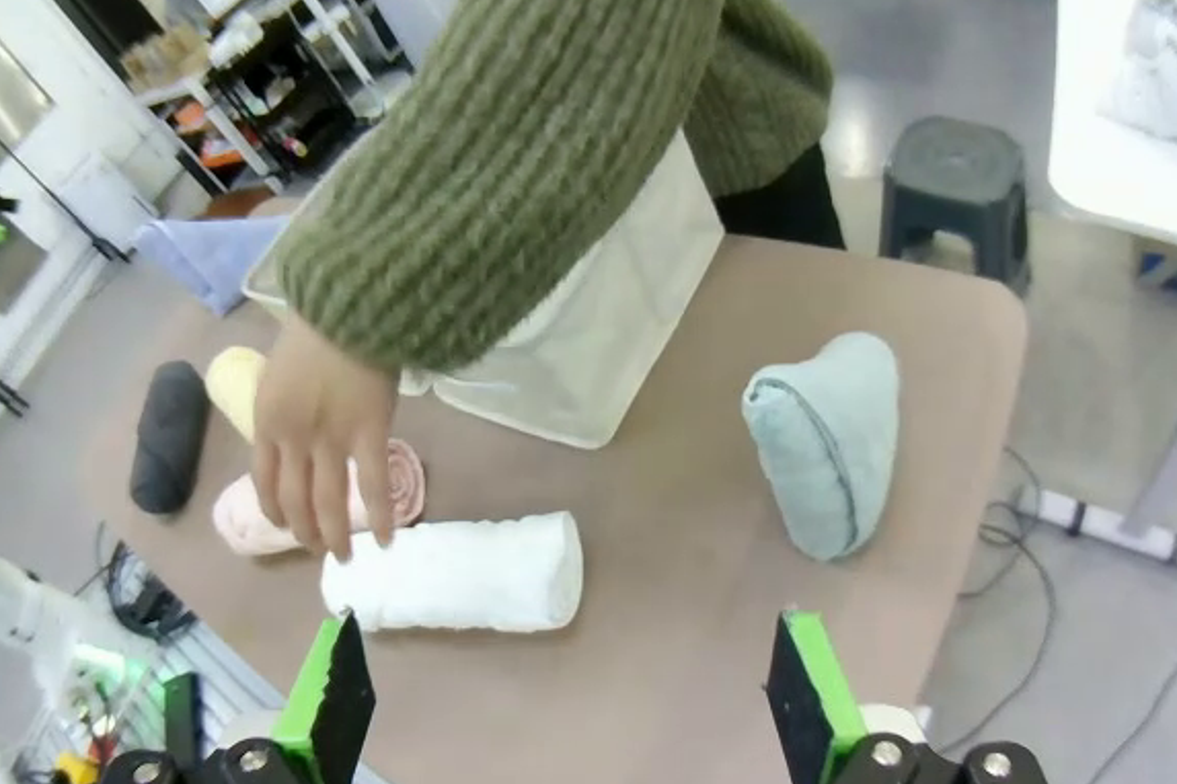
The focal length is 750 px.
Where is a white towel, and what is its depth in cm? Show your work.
Position in the image: (450, 575)
Opposite edges: (448, 522), (457, 628)
Span in the image = sqrt((457 - 448)^2 + (628 - 522)^2) = 106 px
Real span: about 8.3 cm
Distance = focal length * real span / span in the image = 750 * 8.3 / 106 = 58.7 cm
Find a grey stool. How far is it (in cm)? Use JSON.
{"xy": [952, 171], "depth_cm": 126.1}
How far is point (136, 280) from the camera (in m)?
3.48
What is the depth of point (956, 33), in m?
2.03
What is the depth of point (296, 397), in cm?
39.8
